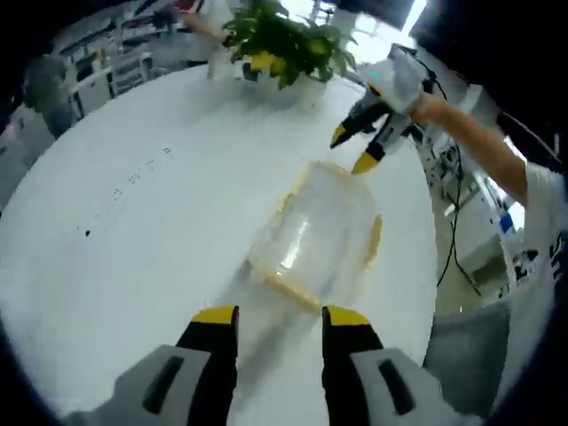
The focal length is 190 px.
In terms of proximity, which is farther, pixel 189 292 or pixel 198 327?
pixel 189 292

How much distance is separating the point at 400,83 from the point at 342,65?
0.358 meters

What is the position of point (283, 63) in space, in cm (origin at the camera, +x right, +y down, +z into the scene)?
(0.6, -36.4, 32.3)

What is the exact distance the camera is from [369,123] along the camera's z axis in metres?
0.254

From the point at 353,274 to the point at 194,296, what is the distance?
21.2 cm

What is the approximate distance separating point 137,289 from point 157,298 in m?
0.031

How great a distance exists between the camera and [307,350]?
179 millimetres

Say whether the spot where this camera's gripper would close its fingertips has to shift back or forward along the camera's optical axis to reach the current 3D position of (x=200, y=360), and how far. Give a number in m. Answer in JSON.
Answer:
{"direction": "back", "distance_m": 0.075}

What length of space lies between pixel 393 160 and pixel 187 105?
628 mm

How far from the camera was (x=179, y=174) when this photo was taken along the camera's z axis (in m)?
0.266

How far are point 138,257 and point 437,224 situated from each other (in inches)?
109.37

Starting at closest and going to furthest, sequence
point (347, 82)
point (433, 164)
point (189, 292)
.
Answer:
point (189, 292), point (347, 82), point (433, 164)

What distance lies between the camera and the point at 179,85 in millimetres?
476

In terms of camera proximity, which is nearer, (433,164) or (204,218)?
(204,218)

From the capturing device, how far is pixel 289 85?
15.35 inches

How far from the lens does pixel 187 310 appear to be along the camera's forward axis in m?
0.171

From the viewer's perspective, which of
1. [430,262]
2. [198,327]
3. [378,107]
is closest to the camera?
[198,327]

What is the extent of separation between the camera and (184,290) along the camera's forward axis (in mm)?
182

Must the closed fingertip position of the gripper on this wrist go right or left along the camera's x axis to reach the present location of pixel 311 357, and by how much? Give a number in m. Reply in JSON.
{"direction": "right", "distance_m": 0.039}

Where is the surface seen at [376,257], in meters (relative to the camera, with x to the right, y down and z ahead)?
(0.156, 0.062, 0.273)

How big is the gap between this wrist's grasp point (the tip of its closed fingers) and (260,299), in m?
0.089

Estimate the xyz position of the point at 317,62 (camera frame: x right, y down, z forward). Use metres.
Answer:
(0.097, -0.417, 0.358)

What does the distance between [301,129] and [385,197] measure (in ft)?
0.848

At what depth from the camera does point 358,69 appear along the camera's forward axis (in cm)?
17.0

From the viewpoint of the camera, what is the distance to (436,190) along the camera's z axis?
234.6 centimetres

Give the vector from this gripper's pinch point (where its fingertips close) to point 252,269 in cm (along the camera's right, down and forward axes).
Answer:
(-3.2, 0.9, 9.4)

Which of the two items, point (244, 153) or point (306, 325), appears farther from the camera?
point (244, 153)
